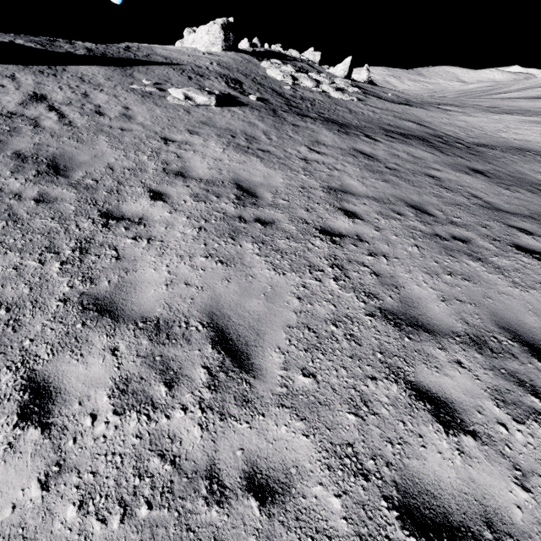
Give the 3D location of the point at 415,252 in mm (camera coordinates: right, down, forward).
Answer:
(2732, -342, 5098)

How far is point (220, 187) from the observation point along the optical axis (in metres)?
6.29

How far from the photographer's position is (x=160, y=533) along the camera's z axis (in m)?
2.05

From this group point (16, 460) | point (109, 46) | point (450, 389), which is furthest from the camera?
point (109, 46)

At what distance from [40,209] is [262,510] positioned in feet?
18.8

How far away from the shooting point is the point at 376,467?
96.7 inches

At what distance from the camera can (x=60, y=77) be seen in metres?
10.5

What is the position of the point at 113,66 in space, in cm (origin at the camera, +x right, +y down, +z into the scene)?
(-755, -983, 1302)

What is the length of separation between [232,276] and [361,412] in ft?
7.96

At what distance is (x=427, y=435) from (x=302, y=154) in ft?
26.8

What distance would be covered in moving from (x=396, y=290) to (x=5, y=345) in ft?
16.8

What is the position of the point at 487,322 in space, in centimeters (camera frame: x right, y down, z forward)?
(312, 75, 390)

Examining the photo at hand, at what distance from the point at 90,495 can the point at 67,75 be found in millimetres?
14473

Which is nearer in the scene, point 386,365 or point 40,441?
point 40,441

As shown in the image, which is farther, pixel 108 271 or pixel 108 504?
pixel 108 271

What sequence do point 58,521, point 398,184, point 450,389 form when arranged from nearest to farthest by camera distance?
point 58,521, point 450,389, point 398,184

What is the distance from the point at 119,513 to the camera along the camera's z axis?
2.11m

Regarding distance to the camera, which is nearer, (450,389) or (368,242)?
(450,389)

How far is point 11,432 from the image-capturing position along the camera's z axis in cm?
246

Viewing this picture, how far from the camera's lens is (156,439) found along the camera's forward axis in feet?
8.18

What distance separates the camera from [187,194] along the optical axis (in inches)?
231

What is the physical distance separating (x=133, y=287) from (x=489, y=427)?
4539mm

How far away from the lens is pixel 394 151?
35.0ft
